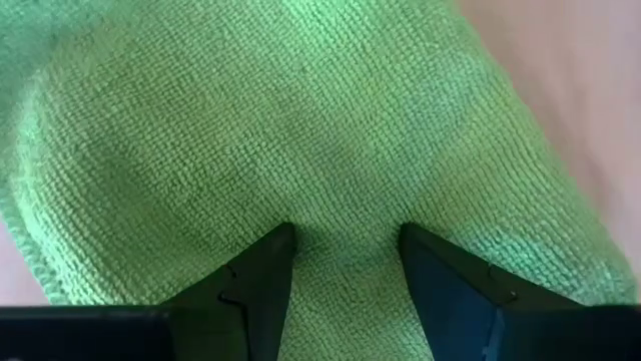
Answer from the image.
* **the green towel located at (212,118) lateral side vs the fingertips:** left
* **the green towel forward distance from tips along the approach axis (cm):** 1.0
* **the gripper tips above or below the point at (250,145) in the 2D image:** below
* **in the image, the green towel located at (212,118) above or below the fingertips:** above
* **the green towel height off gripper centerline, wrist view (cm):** up 3.9
